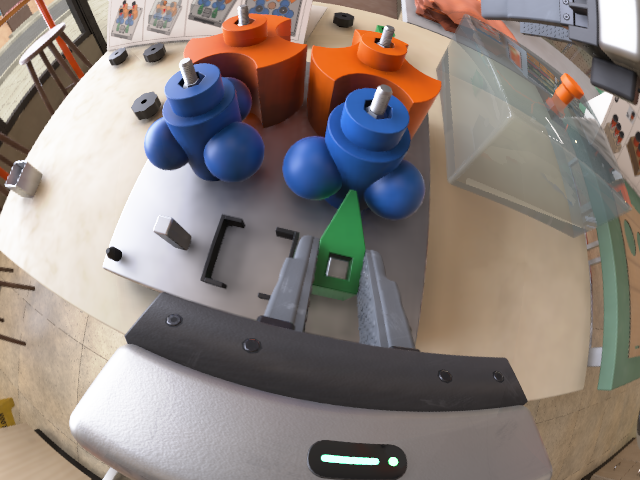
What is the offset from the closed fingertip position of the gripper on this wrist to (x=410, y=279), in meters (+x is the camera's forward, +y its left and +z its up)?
(0.031, -0.056, -0.019)

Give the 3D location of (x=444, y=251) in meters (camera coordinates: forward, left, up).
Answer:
(0.236, -0.122, -0.011)

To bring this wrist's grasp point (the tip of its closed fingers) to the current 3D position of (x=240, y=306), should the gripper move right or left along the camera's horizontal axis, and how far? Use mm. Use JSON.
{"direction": "left", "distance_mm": 64}

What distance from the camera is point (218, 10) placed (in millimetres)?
276

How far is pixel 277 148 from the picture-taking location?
20.6cm

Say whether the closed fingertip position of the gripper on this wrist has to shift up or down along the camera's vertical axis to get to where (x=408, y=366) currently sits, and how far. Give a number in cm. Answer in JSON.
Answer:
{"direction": "down", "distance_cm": 2.2}

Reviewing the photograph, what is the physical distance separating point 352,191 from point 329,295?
0.216ft

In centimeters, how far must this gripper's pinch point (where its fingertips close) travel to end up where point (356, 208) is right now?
3.1

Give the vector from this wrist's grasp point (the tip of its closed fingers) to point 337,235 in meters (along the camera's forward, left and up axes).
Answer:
(-0.007, 0.001, 0.013)

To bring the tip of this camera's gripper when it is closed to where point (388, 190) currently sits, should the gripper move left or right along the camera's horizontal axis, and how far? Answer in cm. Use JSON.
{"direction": "right", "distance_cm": 2.9}

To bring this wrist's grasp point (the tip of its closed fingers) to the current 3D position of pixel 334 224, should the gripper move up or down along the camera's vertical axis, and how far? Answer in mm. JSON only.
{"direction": "up", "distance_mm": 19}

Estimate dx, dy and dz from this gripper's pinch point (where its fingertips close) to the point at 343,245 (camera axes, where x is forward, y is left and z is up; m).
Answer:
(-0.009, -0.002, 0.007)

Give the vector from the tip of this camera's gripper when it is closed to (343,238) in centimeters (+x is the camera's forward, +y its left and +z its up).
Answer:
(-0.7, -0.2, 1.1)

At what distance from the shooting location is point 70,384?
717 millimetres

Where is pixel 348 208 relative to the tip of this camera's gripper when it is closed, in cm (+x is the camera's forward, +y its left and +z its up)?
(-0.1, -0.6, 2.9)

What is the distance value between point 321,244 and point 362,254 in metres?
0.023

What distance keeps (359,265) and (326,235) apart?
0.080ft

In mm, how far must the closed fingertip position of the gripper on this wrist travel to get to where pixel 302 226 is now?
47

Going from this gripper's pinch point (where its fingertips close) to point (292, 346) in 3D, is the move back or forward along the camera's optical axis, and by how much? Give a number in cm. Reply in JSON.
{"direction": "back", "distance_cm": 9.3}

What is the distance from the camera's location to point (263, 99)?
0.590 feet
